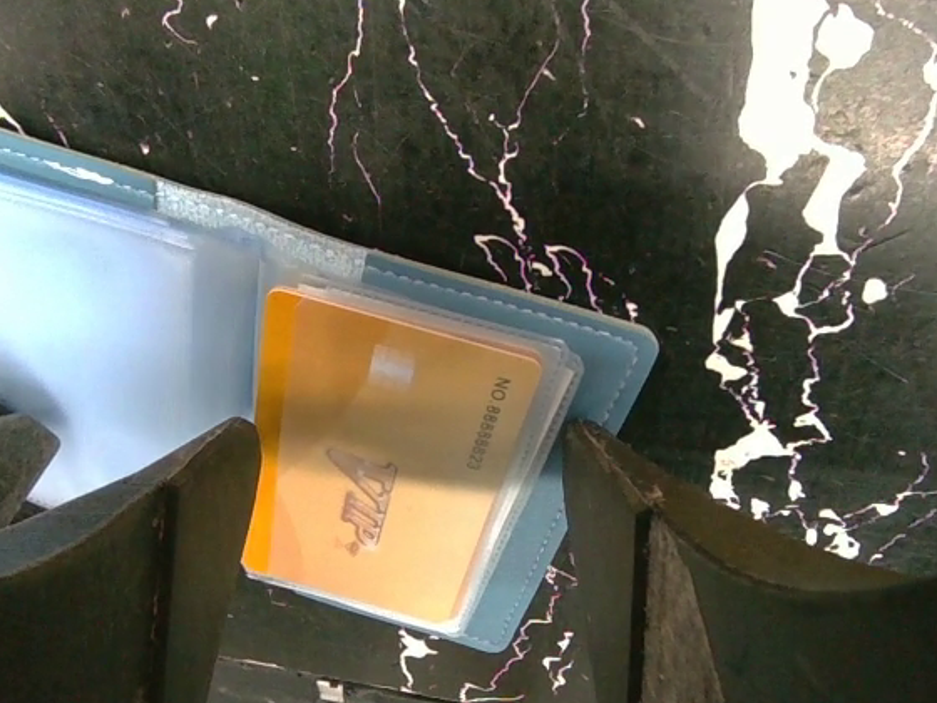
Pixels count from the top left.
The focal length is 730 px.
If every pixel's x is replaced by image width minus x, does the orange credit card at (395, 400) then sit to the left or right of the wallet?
left
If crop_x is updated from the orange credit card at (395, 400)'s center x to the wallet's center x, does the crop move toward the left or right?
left
